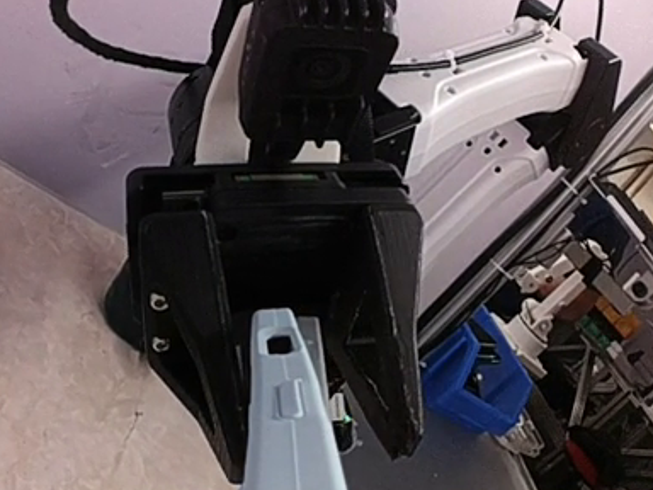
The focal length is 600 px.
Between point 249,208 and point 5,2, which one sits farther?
point 5,2

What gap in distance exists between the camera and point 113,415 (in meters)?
0.406

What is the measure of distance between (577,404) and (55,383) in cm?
384.5

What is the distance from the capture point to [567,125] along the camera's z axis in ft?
1.478

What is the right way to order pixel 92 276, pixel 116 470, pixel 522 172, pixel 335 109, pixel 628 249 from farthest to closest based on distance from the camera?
pixel 628 249, pixel 92 276, pixel 522 172, pixel 116 470, pixel 335 109

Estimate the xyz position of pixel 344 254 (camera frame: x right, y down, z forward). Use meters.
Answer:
(0.006, 0.003, 0.210)

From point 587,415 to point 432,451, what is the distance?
3.267 m

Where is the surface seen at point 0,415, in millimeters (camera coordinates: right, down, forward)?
(-206, 106, 330)

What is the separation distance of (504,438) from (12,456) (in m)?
0.779

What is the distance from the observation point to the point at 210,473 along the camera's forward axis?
1.400 ft

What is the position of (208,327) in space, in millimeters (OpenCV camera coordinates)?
(-34, 24, 169)

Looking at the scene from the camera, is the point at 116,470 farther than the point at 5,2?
No

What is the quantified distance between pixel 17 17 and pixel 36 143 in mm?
147

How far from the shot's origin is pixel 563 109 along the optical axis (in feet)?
1.438

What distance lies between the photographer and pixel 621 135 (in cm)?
72.5

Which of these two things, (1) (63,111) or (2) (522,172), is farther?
(1) (63,111)

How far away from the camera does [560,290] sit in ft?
4.541

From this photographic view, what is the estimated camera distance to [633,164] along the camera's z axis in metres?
0.731

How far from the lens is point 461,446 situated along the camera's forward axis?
2.602 feet

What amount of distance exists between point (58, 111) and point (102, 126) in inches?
2.13

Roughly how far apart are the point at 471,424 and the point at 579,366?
340.1 cm

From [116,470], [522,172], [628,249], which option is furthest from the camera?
[628,249]

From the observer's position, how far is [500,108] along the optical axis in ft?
1.250
